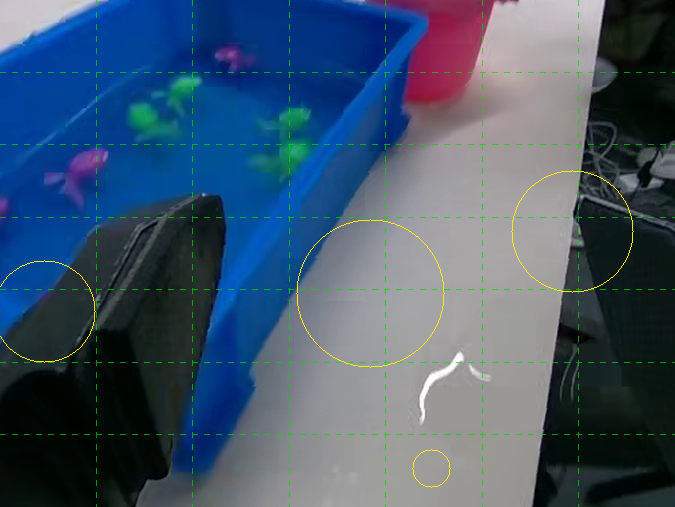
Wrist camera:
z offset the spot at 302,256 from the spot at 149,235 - 7 inches.
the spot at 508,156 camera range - 14 inches.
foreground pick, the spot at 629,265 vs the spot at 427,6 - The spot at 629,265.
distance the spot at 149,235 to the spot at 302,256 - 7 inches.
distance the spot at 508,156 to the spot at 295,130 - 6 inches.
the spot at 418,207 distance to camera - 12 inches.
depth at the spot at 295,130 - 13 inches.
